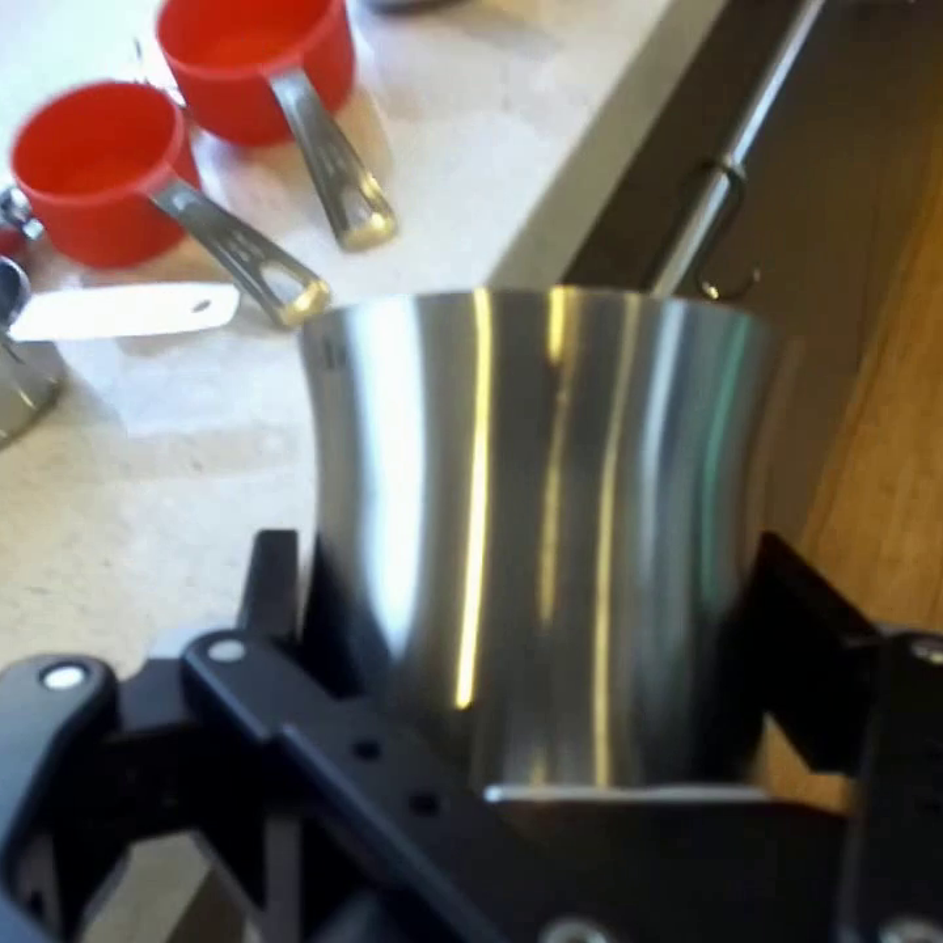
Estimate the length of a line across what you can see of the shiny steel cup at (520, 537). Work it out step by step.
Actual size ≈ 6.4 cm
Edges: (317, 537), (758, 537)
Size in the image = 758 − 317 = 441 px
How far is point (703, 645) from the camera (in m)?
0.131
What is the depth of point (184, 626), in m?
0.233
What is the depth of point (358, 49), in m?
0.394
